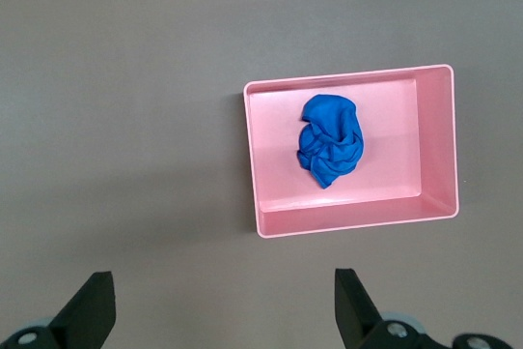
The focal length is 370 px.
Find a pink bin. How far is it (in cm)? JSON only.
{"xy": [402, 182], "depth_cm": 67.3}
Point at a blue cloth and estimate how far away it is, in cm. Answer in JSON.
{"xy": [331, 139], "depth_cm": 62.4}
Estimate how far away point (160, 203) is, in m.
0.666
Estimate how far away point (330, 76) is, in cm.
55.8
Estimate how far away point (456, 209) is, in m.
0.589
